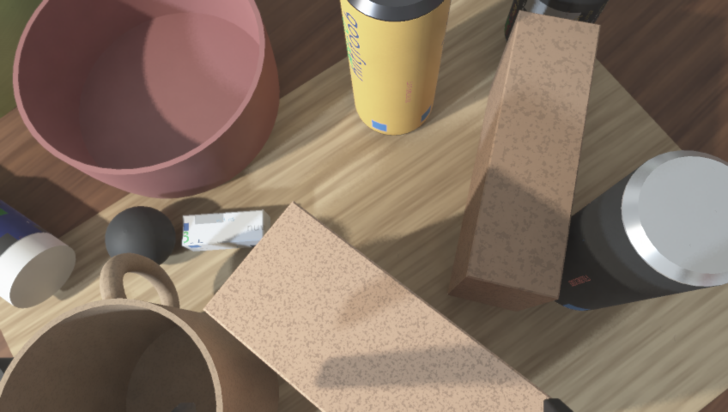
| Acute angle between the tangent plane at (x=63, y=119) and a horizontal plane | 85° |
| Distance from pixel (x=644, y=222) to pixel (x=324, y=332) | 12.4 centimeters |
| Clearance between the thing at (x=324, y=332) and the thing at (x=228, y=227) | 4.0 centimeters |
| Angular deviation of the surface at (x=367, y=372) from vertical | 90° |
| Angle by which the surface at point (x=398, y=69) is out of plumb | 0° |
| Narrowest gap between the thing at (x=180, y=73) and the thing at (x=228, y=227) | 1.6 centimeters |
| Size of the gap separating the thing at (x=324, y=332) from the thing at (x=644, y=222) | 6.3 centimeters |
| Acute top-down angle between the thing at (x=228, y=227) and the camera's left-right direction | 3° |
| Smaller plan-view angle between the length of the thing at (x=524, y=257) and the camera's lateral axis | 76° |
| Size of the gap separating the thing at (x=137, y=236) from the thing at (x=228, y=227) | 0.6 centimeters |
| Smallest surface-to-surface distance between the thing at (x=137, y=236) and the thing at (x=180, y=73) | 0.9 centimeters |
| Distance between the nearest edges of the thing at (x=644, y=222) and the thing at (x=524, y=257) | 0.5 centimeters |
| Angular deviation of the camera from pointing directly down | 16° |
